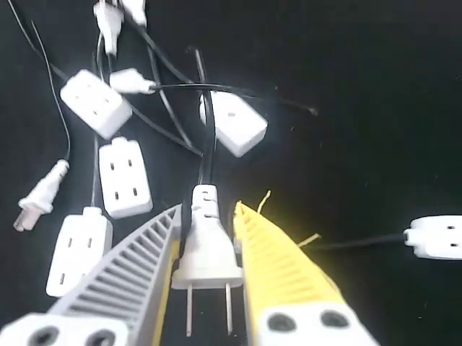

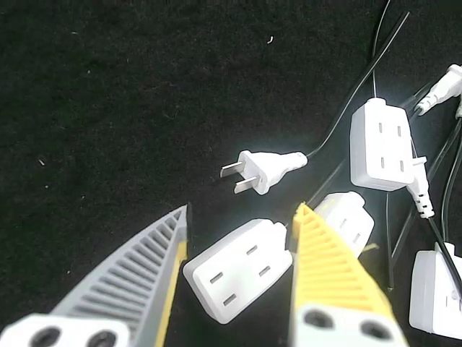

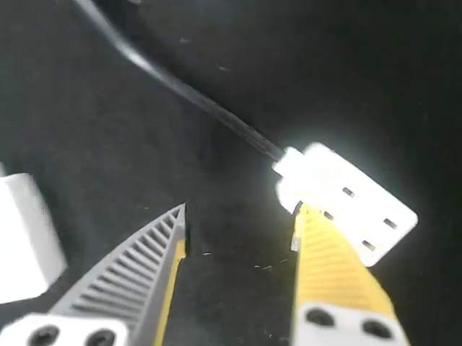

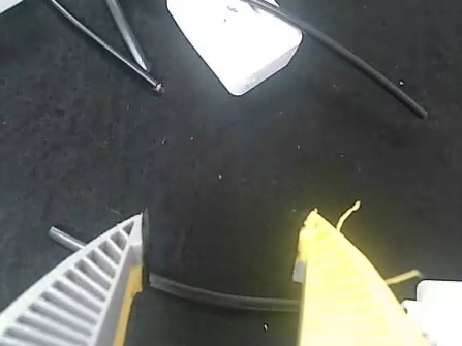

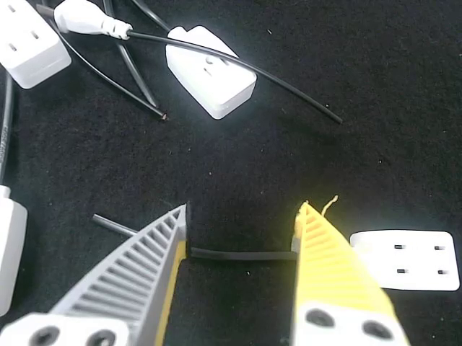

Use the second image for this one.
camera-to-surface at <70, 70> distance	14.9 cm
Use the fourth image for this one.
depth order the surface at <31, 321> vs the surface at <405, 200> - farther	the surface at <405, 200>
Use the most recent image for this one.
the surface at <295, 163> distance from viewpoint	18.9 cm
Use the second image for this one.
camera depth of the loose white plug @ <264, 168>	15.9 cm
